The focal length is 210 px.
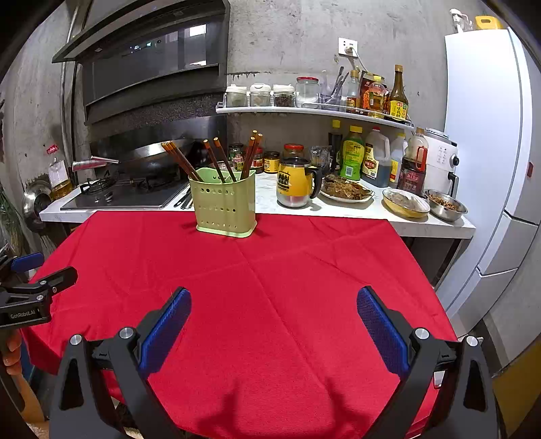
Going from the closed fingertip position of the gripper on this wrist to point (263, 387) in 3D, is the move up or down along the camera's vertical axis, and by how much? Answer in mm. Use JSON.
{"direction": "down", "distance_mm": 153}

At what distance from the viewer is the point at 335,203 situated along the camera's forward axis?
63.7 cm

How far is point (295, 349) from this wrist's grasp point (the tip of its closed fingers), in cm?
17.3

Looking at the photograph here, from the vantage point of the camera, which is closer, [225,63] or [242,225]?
[242,225]

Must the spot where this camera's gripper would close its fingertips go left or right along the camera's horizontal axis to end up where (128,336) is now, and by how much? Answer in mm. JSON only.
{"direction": "left", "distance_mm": 58}

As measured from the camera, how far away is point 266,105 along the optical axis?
2.269 ft

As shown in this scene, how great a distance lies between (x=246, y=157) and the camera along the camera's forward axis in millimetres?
354

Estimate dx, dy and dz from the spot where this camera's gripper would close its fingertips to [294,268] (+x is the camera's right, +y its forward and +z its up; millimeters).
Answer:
(39, 254, -33)

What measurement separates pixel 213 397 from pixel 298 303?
0.637 feet

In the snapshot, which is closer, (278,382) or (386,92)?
(278,382)

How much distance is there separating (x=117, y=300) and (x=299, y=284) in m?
0.336

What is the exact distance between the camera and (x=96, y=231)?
0.463 metres

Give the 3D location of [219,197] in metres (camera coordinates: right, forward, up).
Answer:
(-0.109, 0.419, 0.070)

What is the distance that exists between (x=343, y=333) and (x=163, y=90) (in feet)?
3.516

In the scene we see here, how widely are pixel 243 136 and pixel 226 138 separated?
7.9 cm

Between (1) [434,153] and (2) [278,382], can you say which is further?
(1) [434,153]

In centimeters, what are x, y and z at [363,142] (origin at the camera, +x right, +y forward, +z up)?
(38.7, 77.4, 37.7)

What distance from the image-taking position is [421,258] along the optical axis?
860mm

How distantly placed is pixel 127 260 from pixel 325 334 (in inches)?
16.36

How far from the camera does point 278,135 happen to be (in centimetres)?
83.5

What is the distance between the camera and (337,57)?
2.021 ft

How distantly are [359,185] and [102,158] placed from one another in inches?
35.87

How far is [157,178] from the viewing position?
0.713m

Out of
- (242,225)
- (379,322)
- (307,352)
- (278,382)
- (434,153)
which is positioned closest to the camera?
(379,322)

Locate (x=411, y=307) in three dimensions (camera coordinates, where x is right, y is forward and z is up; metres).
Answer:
(0.244, 0.291, -0.134)

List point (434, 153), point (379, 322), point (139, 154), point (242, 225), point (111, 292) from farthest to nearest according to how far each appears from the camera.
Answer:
point (139, 154)
point (434, 153)
point (242, 225)
point (111, 292)
point (379, 322)

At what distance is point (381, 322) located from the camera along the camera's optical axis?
0.080 metres
